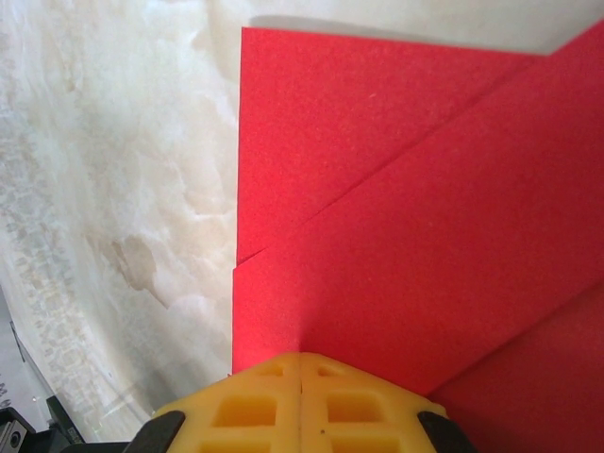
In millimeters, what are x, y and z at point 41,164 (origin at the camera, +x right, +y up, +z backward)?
(-146, 37, -205)

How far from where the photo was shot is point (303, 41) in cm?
6.6

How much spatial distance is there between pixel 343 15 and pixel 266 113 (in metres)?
0.024

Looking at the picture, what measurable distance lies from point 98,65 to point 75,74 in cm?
2.4

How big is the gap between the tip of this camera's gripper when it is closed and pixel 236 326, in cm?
2.5

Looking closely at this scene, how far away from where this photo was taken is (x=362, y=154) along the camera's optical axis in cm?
6.5

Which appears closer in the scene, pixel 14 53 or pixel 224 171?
pixel 224 171

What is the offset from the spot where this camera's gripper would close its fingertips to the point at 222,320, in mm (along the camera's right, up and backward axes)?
(-26, 7, -22)

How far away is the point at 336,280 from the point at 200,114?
55 millimetres

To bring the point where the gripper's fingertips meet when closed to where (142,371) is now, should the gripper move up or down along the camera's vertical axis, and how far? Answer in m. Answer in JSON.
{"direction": "down", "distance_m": 0.035}

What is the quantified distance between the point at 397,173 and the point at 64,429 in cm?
49.0

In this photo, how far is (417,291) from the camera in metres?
0.065

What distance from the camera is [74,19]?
0.419 feet

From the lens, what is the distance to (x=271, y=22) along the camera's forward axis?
7.1cm

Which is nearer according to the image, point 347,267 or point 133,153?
point 347,267

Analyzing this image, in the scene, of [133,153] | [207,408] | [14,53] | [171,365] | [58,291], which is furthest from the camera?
[58,291]

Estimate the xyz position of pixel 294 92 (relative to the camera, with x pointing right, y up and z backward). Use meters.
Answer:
(-0.001, 0.026, -0.070)

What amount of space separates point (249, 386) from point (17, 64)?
210 millimetres

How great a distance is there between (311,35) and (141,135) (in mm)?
75

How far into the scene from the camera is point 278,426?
6.0 cm

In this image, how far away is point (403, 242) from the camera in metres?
0.064

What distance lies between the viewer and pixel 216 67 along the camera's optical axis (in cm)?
8.5

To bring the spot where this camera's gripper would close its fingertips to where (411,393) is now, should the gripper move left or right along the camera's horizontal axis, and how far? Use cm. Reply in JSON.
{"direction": "right", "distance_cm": 2.0}

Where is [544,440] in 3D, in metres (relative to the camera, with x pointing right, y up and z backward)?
(0.039, -0.034, -0.059)

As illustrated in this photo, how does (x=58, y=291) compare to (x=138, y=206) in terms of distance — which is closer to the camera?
(x=138, y=206)

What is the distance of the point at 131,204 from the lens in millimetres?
138

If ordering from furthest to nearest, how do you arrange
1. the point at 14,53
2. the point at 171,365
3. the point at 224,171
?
the point at 14,53, the point at 171,365, the point at 224,171
